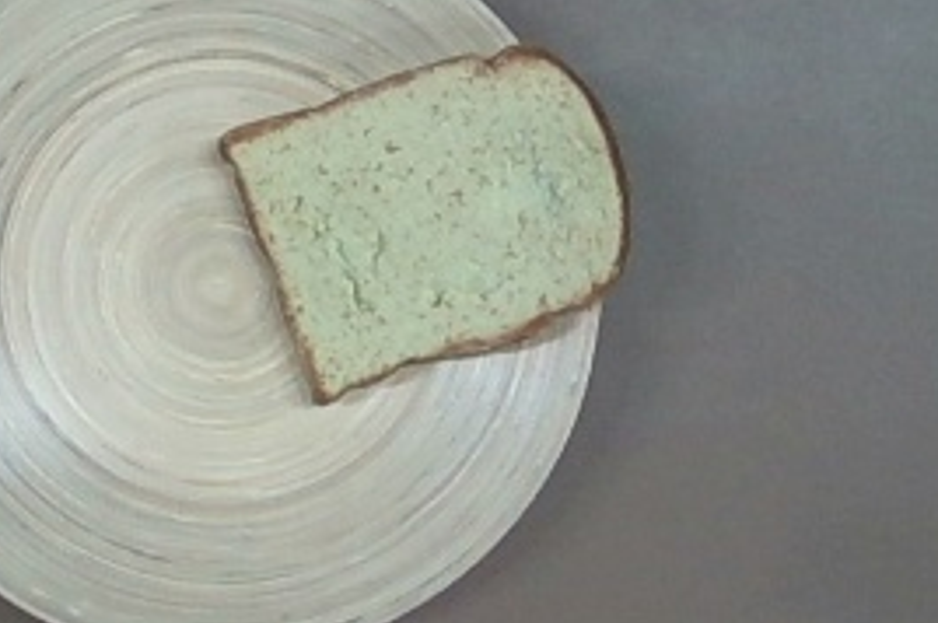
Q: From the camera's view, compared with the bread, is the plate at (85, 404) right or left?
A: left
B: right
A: A
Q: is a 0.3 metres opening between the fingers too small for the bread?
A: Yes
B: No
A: B
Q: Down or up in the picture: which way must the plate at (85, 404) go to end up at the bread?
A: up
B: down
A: A
